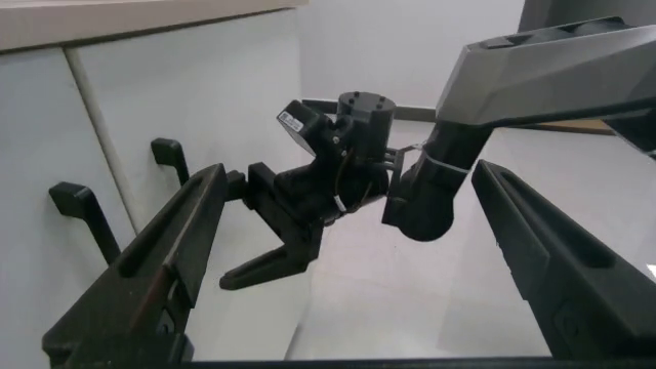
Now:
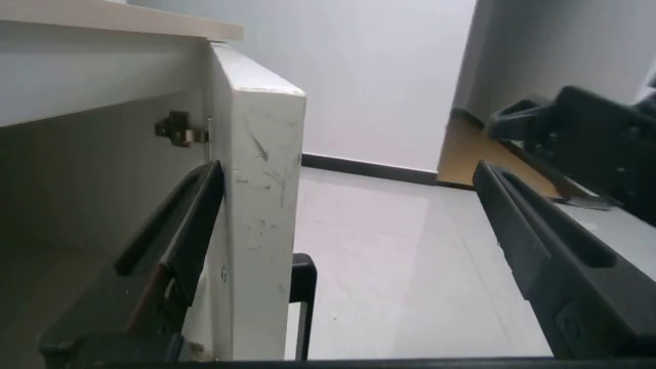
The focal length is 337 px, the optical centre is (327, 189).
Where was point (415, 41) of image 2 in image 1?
out of view
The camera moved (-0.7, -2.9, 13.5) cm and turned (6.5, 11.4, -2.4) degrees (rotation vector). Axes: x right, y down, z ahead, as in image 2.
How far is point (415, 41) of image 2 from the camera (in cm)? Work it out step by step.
In image 1: out of view, so can't triangulate
Estimated depth ≈ 135.2 cm
